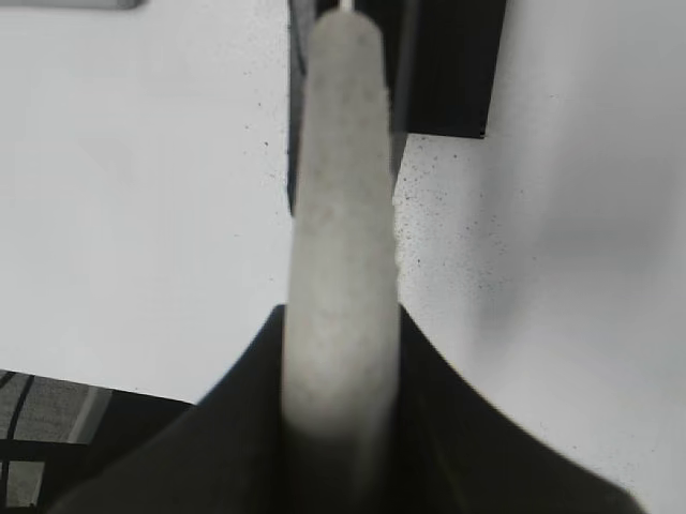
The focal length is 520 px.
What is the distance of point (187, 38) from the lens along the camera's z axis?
219 millimetres

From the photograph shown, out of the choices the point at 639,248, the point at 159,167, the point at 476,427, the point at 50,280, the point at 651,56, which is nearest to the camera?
the point at 476,427

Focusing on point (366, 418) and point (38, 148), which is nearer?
point (366, 418)

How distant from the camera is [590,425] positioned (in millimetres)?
259

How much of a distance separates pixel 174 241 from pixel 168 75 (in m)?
0.078

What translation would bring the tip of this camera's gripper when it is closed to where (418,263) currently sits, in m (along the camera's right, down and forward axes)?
(0.035, -0.013, 0.120)

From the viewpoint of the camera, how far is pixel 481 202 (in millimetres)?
226

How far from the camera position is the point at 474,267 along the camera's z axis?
0.778 feet

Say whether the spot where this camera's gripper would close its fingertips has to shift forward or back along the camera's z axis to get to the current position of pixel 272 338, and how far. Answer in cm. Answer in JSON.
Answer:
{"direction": "back", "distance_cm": 2.3}

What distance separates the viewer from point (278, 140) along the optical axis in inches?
9.05

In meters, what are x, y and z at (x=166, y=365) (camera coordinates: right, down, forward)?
(-0.097, 0.070, 0.288)

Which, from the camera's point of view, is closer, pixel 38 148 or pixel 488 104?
pixel 488 104

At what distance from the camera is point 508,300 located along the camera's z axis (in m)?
0.241

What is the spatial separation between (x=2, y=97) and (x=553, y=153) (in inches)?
9.63

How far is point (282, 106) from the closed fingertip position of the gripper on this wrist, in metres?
0.133

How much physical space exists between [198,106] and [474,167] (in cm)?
12.1

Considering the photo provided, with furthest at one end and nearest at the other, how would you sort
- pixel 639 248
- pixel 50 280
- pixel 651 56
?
pixel 50 280 → pixel 639 248 → pixel 651 56

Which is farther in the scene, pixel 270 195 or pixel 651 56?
pixel 270 195

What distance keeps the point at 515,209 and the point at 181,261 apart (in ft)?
0.524

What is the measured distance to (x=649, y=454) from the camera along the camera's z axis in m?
0.259

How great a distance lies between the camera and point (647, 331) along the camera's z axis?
0.235m

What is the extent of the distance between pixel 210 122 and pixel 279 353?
6.38 inches

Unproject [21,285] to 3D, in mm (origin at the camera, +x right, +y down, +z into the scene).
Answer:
(-173, 26, 283)

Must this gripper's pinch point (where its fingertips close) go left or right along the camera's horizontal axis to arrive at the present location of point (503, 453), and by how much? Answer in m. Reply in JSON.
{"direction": "right", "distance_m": 0.021}

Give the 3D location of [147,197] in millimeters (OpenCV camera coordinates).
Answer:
(-94, -19, 251)

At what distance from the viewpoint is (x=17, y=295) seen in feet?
0.940

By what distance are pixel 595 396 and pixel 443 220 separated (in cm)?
11.5
